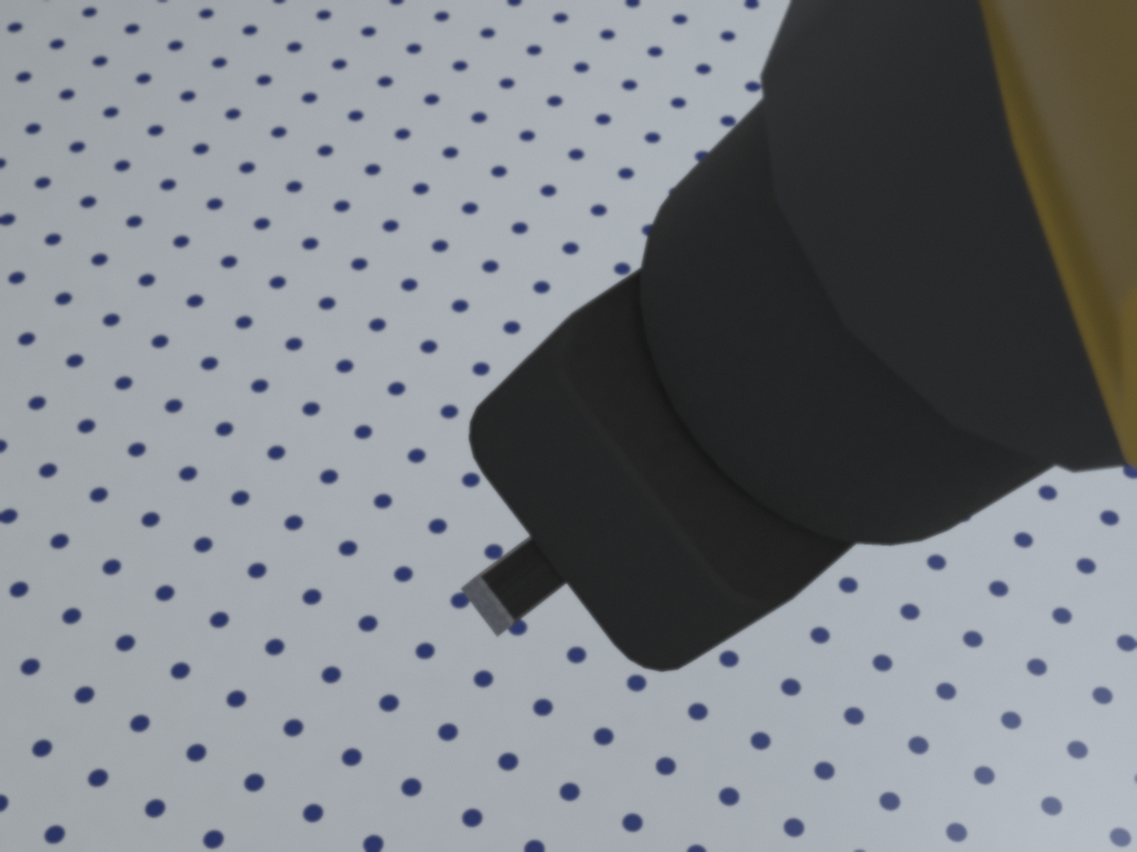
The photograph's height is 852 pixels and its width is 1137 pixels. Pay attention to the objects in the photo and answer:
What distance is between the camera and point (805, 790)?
5.459 ft

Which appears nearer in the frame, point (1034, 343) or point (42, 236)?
point (1034, 343)

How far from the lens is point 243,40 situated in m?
2.218

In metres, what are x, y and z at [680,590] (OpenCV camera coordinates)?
(0.015, 0.022, 0.280)

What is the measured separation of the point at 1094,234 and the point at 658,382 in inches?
4.46

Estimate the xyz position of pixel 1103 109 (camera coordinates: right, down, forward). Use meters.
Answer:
(0.045, -0.026, 0.174)

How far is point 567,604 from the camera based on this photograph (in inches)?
69.94

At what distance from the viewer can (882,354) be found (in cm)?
23.9

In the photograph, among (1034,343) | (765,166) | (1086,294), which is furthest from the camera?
(765,166)

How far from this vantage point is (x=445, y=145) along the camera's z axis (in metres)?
2.115

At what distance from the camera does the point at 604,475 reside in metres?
0.279

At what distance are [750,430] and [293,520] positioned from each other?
159.2 cm

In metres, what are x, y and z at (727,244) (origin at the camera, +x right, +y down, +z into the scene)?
(0.020, -0.023, 0.264)

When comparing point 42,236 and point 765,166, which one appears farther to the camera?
point 42,236

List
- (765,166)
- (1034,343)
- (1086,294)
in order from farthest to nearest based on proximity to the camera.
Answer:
(765,166) → (1034,343) → (1086,294)

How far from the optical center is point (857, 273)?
235 mm

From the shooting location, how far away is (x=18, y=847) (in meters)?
1.651

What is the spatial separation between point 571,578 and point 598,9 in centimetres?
199.4

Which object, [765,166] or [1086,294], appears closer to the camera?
[1086,294]

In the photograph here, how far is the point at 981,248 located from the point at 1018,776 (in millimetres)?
1510

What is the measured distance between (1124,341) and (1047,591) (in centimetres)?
164.6

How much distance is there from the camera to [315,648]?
1.756 m

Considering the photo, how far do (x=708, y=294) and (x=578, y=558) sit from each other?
46 millimetres
